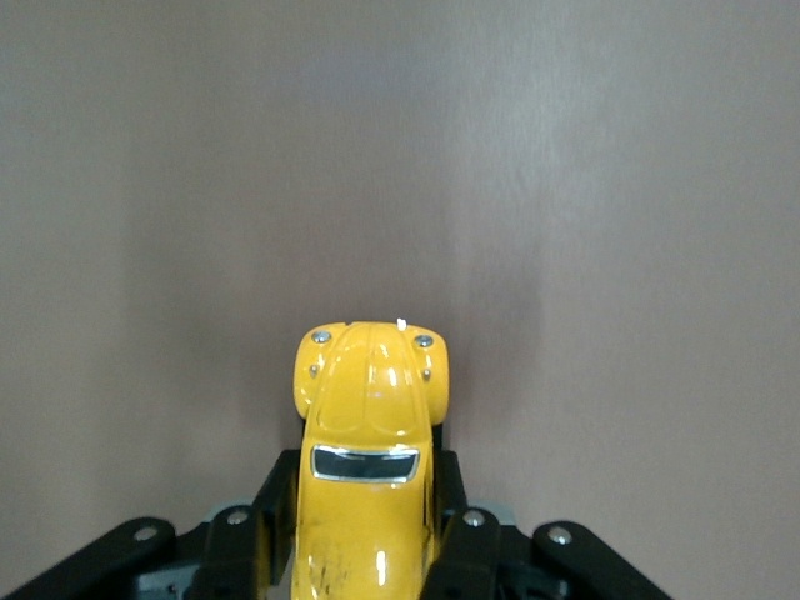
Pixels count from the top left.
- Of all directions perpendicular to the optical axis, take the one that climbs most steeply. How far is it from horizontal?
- 4 degrees
